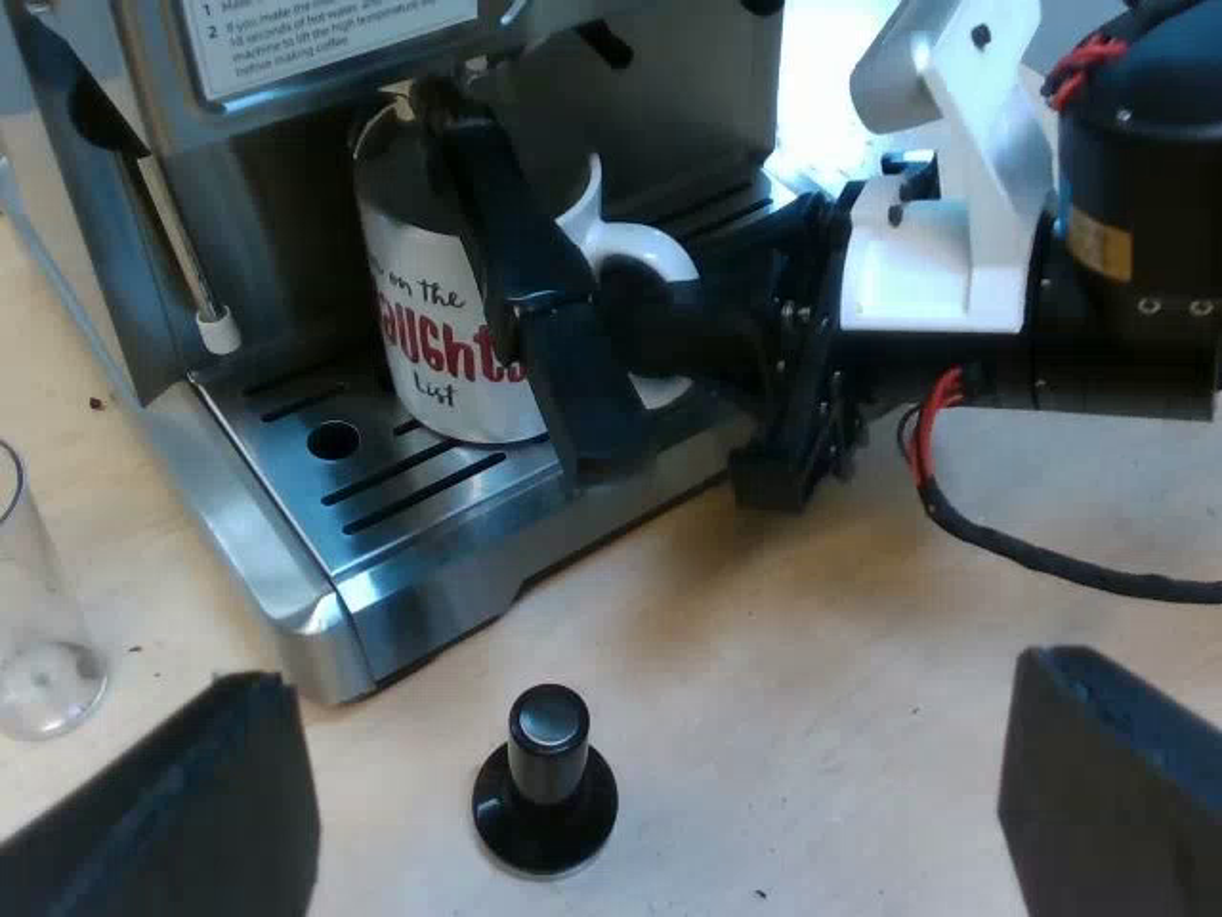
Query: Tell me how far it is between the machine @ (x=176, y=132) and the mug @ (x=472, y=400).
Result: About 6.5 inches
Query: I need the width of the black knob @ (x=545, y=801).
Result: About 1.9 inches
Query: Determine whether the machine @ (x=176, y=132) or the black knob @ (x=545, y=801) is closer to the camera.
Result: The machine
